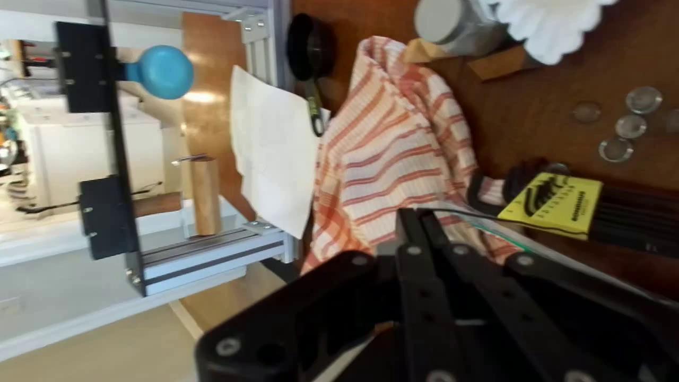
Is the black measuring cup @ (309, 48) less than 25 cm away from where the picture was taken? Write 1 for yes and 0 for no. 0
